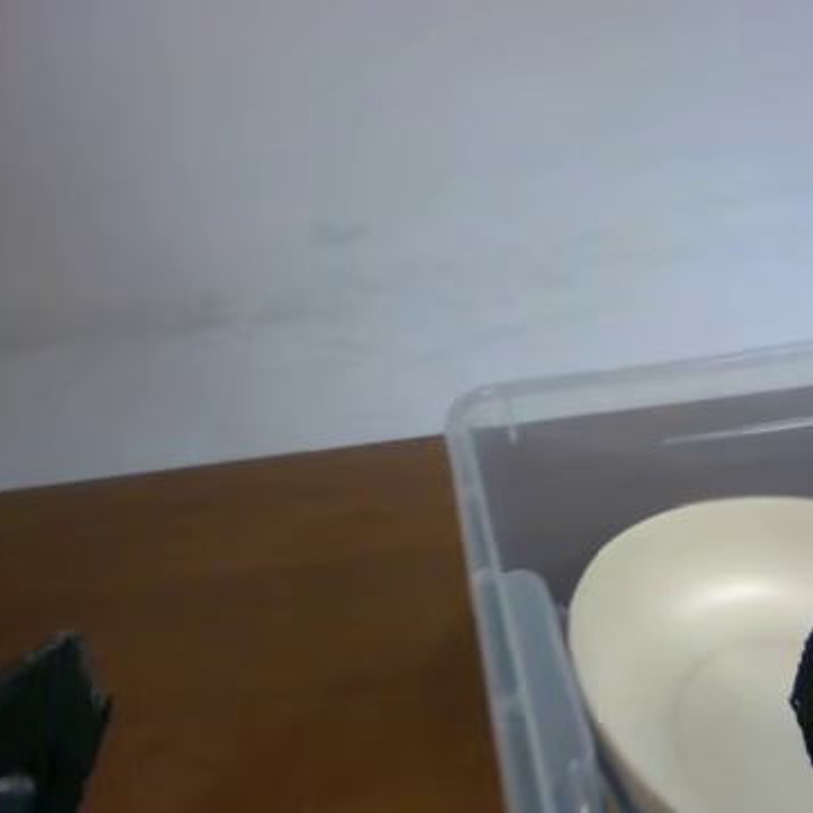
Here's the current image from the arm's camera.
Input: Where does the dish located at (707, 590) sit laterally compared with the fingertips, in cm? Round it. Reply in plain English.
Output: Measured sideways from the fingers, the position of the dish located at (707, 590) is 11 cm right.
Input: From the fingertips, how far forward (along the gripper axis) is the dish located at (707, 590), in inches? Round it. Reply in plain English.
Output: Looking down the gripper's axis, the fingertips are behind the dish located at (707, 590) by 8 in.
